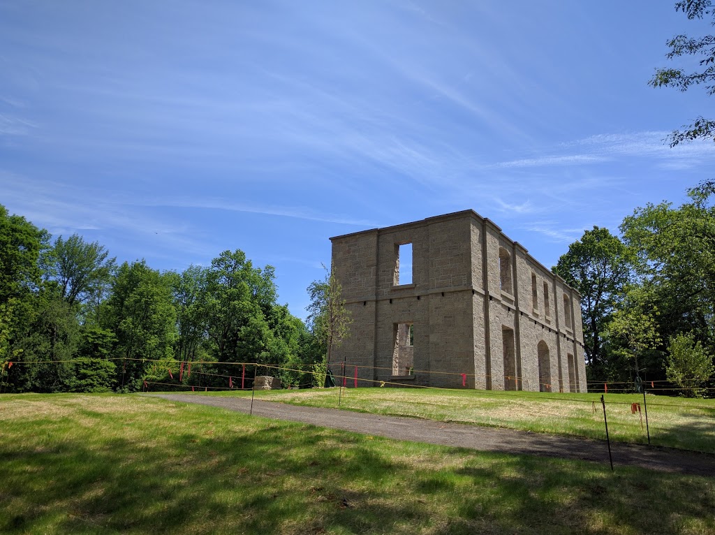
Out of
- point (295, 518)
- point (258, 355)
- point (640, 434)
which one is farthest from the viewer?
point (258, 355)

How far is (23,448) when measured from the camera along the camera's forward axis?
24.9ft

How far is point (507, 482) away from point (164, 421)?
6883 millimetres

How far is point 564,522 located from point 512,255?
28.5 metres

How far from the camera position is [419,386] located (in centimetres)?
2666

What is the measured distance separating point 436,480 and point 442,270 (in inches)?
876

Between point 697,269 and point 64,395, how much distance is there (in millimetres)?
21453

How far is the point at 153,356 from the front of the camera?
1722 inches

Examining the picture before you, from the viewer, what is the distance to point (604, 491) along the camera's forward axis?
245 inches

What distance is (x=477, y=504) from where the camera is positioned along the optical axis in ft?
18.9

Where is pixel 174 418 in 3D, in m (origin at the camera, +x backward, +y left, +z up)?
(-10.56, 3.83, -3.17)

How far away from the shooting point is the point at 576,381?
42.2 metres

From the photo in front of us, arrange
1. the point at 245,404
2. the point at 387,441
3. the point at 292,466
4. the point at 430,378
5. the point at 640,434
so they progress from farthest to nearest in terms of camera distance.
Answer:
the point at 430,378, the point at 245,404, the point at 640,434, the point at 387,441, the point at 292,466

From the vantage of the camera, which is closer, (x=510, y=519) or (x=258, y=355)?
(x=510, y=519)

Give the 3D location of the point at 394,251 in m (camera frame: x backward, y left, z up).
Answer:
(-30.41, -2.21, 0.99)

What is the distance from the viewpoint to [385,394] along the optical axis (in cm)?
1922

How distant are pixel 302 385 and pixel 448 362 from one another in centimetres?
1481

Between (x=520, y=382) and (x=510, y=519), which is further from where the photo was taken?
(x=520, y=382)

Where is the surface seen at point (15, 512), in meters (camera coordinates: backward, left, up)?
(-5.37, 3.65, -2.61)

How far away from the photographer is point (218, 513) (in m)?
5.48

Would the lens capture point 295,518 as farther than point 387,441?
No

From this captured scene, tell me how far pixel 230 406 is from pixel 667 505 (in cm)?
1094

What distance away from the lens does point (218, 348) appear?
146 feet
